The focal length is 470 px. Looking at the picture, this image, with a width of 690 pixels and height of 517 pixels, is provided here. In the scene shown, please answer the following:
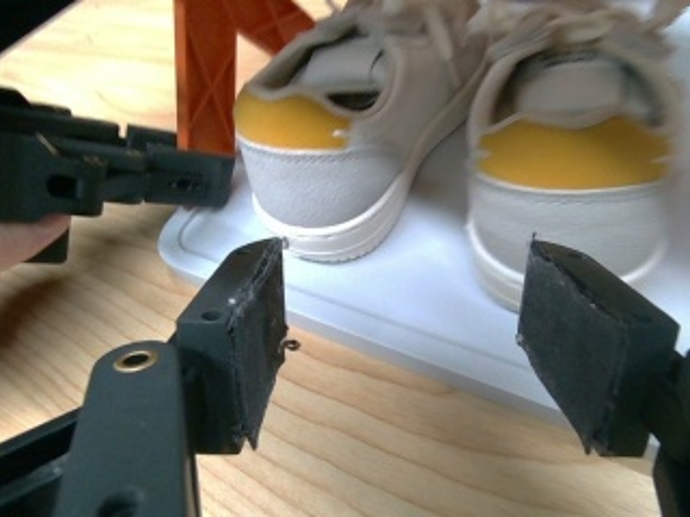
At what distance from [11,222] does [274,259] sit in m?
0.123

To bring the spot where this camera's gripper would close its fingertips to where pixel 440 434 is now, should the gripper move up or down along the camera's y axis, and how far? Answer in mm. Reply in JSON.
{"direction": "down", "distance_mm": 51}

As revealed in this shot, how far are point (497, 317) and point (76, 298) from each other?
189 millimetres

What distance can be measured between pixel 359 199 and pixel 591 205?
0.079m

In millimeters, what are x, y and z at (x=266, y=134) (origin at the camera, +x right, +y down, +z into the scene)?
(-26, -41, 157)

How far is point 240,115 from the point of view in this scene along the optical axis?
0.544 ft

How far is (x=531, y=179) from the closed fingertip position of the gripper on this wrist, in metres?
0.045

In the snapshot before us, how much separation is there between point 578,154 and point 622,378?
64 millimetres

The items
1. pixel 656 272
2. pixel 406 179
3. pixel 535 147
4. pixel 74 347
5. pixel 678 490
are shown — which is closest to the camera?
pixel 678 490

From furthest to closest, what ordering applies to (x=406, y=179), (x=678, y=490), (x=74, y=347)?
1. (x=74, y=347)
2. (x=406, y=179)
3. (x=678, y=490)

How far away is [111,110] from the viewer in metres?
0.315

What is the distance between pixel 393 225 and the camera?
0.632 ft

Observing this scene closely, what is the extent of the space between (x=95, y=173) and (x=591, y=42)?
162 millimetres

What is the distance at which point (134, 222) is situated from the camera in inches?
9.66

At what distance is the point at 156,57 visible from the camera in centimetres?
34.9

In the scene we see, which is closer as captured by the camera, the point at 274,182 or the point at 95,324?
the point at 274,182

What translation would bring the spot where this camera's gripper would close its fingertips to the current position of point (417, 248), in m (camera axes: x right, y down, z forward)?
(0.015, -0.010, 0.074)

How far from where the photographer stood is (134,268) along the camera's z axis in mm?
226

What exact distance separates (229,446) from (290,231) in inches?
4.45

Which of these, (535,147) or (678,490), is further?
(535,147)

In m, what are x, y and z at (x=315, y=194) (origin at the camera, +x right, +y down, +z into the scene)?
(-0.010, -0.022, 0.165)

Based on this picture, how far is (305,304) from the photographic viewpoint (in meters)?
0.180

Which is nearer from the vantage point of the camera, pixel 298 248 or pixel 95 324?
pixel 298 248

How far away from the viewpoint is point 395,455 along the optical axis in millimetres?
151

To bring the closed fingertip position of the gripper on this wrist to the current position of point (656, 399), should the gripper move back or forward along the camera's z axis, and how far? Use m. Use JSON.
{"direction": "back", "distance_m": 0.043}

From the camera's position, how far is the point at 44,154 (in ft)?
0.483

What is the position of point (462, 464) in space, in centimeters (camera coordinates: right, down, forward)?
(3.7, 6.4, 14.4)
